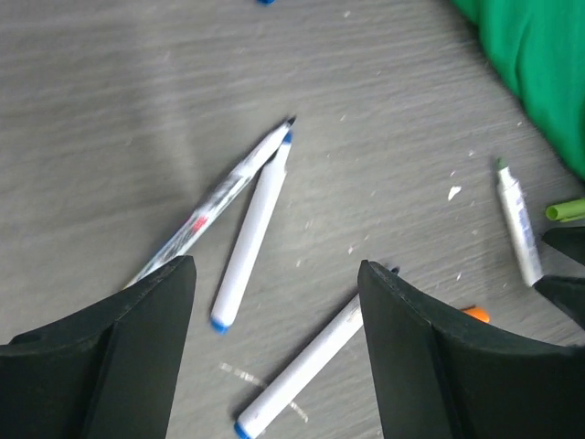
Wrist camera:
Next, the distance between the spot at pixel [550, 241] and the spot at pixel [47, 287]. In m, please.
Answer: 0.333 m
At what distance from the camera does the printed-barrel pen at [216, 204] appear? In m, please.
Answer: 0.196 m
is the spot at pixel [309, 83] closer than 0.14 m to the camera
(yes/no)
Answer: no
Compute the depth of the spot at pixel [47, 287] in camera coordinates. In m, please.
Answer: 0.180 m
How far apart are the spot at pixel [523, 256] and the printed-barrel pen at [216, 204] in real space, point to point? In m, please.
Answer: 0.233 m
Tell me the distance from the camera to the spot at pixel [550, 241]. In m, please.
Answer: 0.302 m
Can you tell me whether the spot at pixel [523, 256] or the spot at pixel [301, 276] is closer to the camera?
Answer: the spot at pixel [301, 276]
